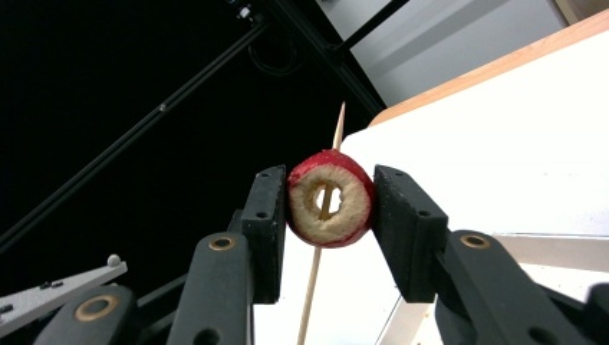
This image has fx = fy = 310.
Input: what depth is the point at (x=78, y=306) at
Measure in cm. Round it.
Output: Roughly 5 centimetres
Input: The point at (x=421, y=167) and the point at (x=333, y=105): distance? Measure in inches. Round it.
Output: Roughly 51 inches
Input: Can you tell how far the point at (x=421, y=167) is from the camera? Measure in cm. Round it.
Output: Roughly 33 centimetres
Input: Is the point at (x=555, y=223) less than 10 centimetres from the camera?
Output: No
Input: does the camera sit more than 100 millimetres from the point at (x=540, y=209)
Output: Yes
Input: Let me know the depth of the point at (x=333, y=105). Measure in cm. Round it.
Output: Roughly 158 centimetres
